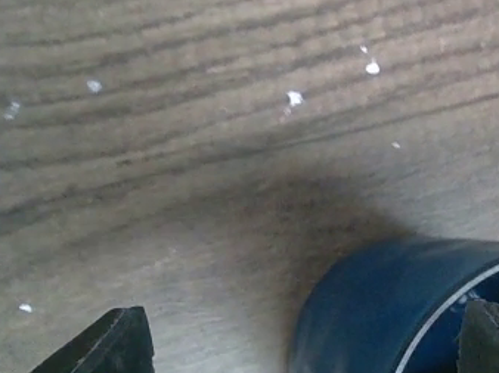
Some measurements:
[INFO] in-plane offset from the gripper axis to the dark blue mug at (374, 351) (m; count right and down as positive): 0.016, 0.031
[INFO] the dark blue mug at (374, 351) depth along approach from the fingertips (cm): 2.7
